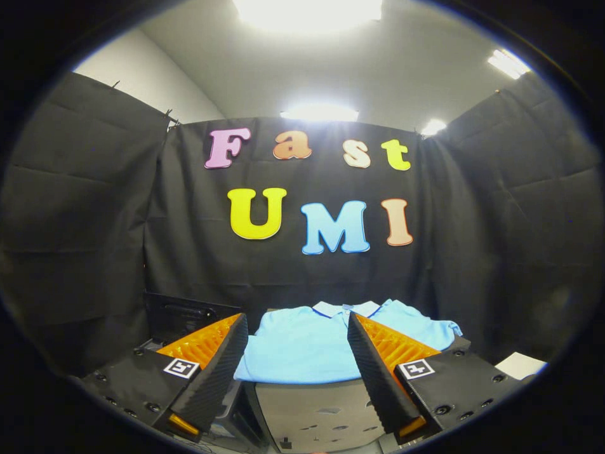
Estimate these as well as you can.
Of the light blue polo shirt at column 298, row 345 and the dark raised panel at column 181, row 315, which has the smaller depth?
the light blue polo shirt
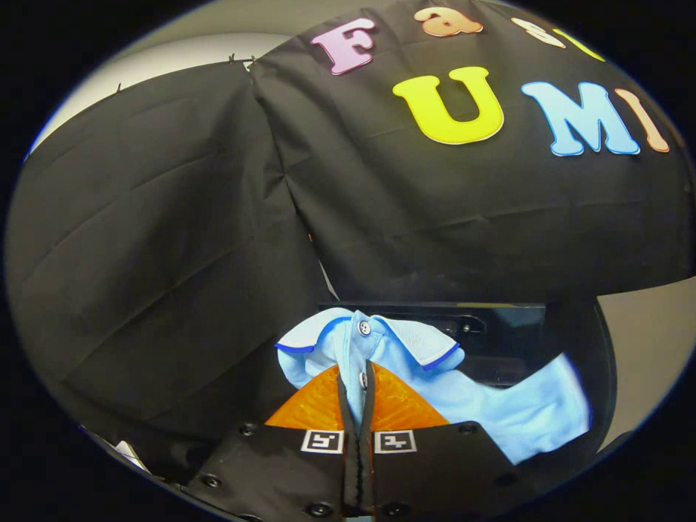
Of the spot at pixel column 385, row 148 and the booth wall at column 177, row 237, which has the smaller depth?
the booth wall at column 177, row 237
